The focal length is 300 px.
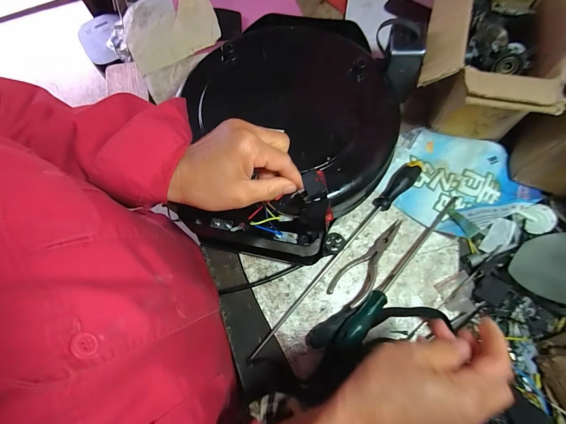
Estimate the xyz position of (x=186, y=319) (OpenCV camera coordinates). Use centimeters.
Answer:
(-8.9, 10.0, 27.8)

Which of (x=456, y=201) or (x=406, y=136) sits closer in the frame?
(x=456, y=201)

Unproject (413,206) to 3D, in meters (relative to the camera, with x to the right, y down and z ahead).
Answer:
(0.206, -0.009, 0.473)

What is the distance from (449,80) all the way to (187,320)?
506 mm

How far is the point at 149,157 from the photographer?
0.855ft

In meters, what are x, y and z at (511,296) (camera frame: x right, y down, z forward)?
(0.315, 0.116, 0.412)

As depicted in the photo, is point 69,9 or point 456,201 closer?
point 456,201

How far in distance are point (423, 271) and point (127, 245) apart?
39.1cm

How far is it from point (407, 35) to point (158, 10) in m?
0.520

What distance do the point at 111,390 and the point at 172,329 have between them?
0.071 metres

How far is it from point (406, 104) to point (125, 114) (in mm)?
455

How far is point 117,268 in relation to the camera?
0.224m

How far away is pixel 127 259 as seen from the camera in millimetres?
236

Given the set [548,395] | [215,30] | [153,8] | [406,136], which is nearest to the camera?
[548,395]

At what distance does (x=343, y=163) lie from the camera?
0.387 metres

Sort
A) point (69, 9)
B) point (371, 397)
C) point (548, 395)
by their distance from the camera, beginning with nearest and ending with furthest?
point (371, 397)
point (548, 395)
point (69, 9)

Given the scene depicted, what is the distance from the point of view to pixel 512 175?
17.98 inches

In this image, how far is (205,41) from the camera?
1.899 feet

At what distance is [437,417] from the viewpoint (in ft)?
0.695

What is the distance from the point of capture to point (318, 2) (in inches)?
24.68

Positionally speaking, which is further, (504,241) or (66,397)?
(504,241)

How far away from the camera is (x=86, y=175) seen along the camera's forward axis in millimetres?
258

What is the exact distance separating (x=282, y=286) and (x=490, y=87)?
36.6cm
